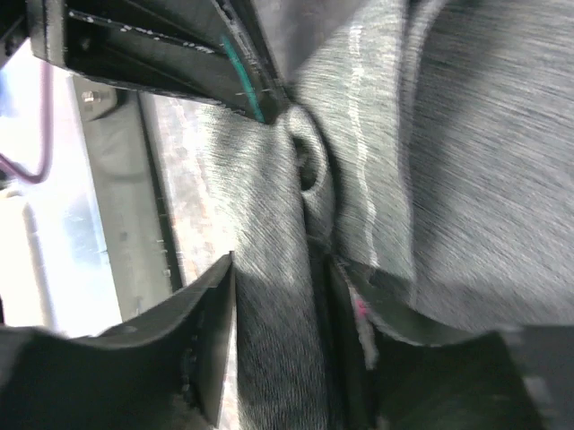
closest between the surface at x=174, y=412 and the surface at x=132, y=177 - The surface at x=174, y=412.
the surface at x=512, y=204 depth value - 10 cm.
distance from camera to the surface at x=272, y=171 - 14 cm.
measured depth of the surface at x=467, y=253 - 11 cm.
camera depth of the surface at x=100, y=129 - 31 cm.
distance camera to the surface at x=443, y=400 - 5 cm.
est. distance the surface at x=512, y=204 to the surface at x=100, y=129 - 32 cm.
